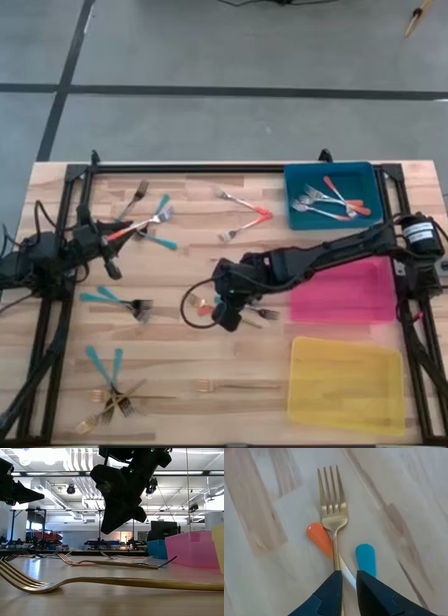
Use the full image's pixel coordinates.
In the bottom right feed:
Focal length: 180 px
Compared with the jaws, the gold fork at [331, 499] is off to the left.
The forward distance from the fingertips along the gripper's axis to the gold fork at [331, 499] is 4 in.
